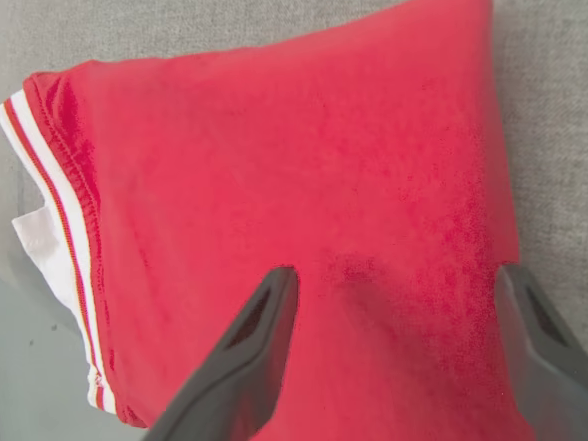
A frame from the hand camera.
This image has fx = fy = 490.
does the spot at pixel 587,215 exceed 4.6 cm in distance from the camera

yes

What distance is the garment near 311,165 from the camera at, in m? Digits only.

0.135

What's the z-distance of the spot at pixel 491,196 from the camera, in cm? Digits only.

10.3

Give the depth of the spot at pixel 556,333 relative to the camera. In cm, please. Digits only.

7.9

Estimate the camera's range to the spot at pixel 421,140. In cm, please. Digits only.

11.1

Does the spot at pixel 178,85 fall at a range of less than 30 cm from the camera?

yes

